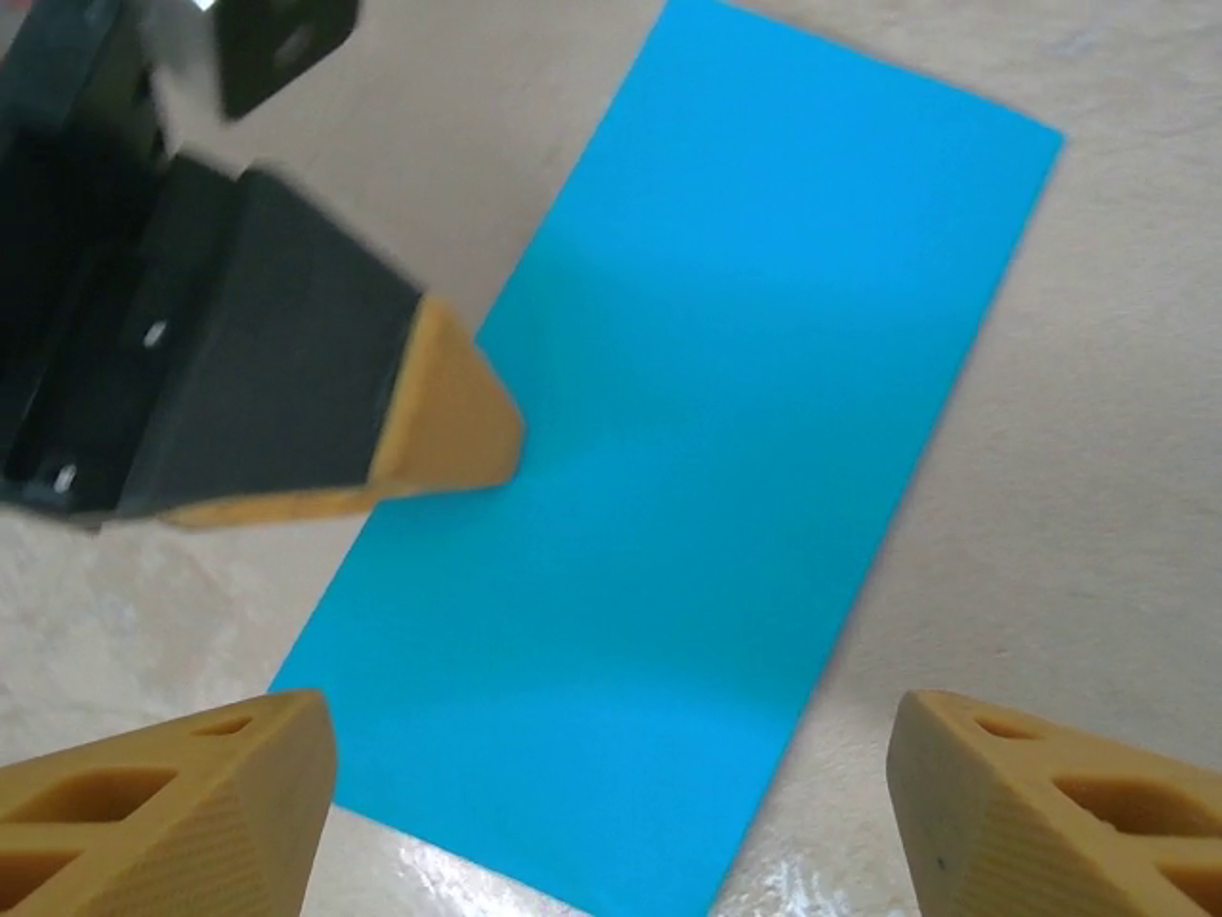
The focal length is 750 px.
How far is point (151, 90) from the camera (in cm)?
11.5
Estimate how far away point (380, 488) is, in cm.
12.7
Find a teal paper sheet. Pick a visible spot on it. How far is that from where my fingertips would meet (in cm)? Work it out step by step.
Where the fingertips would meet: at (612, 725), depth ≈ 9.4 cm
Teal paper sheet: at (566, 660), depth ≈ 18.3 cm
Ahead = object depth − fingertip depth = 18.3 − 9.4 = 8.9 cm
Right of the fingertips ≈ -1.1 cm
Down from the fingertips ≈ 1.6 cm
Total distance = √(ahead² + right² + down²) = √(8.9² + (-1.1)² + 1.6²) = 9.1 cm
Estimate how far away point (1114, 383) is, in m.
0.155
